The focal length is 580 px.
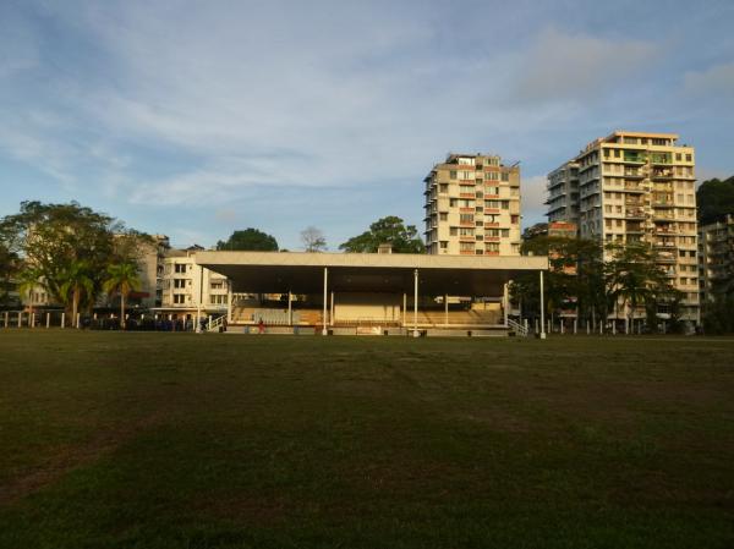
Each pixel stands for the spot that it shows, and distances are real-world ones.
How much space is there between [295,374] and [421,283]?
43.0m

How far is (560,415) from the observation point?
882cm

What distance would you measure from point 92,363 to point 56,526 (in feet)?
43.4

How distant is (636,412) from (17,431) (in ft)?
28.8

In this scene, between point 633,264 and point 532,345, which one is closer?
point 532,345

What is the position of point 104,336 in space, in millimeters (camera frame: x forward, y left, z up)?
(34062, 15437, -3670)

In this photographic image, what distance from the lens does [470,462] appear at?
5938mm

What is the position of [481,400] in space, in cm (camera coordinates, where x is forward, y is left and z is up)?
(1016, -201, -221)

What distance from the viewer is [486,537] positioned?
13.3ft

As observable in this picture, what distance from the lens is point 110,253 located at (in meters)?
62.5

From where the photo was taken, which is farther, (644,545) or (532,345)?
(532,345)

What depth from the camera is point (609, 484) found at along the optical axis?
5.29m

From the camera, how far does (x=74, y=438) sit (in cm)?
675

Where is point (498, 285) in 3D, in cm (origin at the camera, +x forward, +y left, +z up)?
(5888, -1337, -112)

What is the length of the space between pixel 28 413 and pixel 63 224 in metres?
56.7

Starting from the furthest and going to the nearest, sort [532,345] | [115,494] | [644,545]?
[532,345]
[115,494]
[644,545]

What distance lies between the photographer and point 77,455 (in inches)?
238

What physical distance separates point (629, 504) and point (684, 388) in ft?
28.9

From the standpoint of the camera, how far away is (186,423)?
7.70 m

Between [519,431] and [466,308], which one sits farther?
[466,308]

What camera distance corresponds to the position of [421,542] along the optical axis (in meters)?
3.95

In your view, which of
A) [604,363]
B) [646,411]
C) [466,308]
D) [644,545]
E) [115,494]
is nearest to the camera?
[644,545]

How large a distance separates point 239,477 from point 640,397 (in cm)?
838
